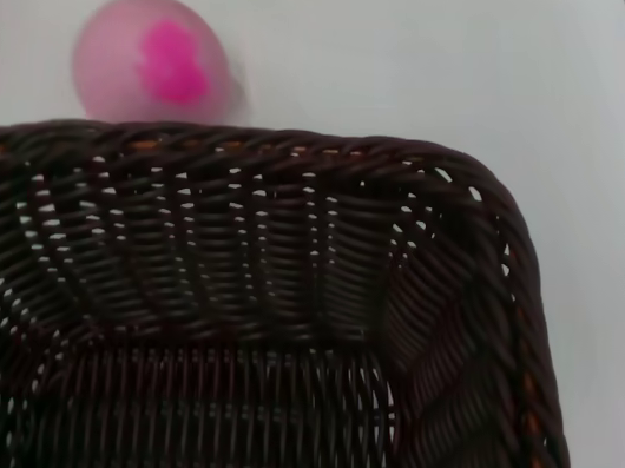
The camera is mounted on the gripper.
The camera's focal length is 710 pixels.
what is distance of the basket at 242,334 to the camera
0.343 metres
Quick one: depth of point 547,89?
0.398 metres
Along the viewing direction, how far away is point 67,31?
0.387 metres
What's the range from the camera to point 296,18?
0.403 metres
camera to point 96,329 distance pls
0.340 metres
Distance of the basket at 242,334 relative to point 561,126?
0.204 metres
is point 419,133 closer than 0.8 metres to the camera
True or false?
true
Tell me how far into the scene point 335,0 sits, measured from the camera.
0.413 metres
